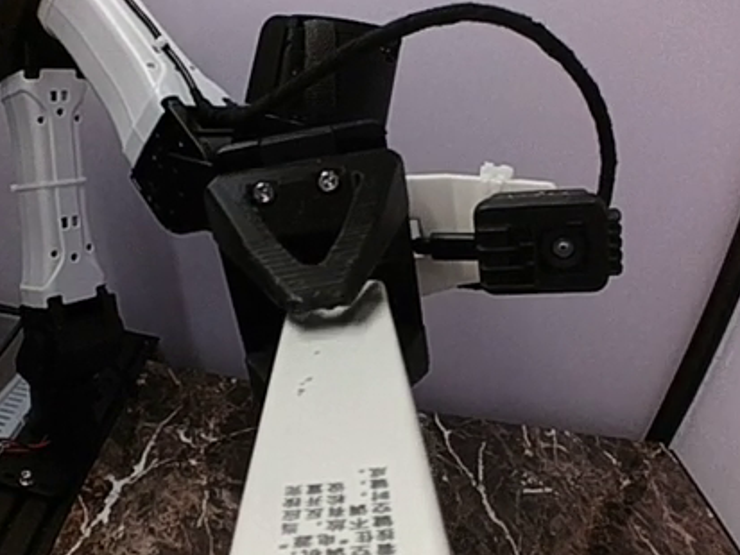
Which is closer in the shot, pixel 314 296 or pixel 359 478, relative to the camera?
pixel 359 478

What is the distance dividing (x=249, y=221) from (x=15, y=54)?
14.39 inches

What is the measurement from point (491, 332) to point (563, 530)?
0.889ft

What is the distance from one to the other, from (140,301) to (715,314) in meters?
0.760

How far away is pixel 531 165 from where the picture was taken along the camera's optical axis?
68.8cm

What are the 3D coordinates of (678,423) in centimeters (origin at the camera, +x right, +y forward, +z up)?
(45.4, 80.8, -20.8)

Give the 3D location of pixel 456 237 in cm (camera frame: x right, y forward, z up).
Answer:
(3.5, 24.9, 1.7)

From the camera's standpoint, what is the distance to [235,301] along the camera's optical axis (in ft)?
0.726

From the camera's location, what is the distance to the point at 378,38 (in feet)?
0.841

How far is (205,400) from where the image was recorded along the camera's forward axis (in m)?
0.646

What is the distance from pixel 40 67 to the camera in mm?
418

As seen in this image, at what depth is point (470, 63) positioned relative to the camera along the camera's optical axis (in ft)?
2.108

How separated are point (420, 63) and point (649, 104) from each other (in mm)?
282

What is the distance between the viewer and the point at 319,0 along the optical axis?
0.607 m

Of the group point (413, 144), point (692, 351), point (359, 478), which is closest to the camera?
point (359, 478)

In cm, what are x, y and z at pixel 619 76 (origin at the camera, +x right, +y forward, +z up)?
(29.1, 65.4, 23.7)

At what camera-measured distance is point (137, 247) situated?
0.699 metres

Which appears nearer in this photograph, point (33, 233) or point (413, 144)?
point (33, 233)

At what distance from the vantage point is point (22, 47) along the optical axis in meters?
0.404

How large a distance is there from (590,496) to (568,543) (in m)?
0.096

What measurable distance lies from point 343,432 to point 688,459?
2.748 feet

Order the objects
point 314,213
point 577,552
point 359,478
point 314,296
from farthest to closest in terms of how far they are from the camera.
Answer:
point 577,552
point 314,213
point 314,296
point 359,478
